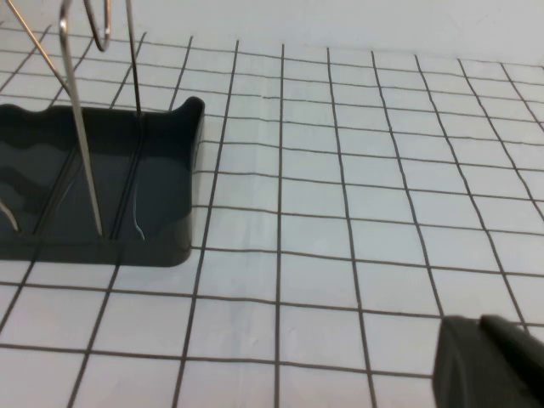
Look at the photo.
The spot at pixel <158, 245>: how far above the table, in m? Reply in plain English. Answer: Its height is 0.020 m.
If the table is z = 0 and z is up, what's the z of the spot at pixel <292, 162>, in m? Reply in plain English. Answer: Its height is 0.000 m.
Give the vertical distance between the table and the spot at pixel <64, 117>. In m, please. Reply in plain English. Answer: It's 0.015 m up.
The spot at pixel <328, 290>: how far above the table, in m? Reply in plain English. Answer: It's 0.000 m up.
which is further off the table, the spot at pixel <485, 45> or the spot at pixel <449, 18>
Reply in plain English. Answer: The spot at pixel <449, 18> is higher.
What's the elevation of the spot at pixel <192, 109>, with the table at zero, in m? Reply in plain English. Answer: Its height is 0.028 m.
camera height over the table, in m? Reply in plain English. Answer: The camera is at 0.236 m.
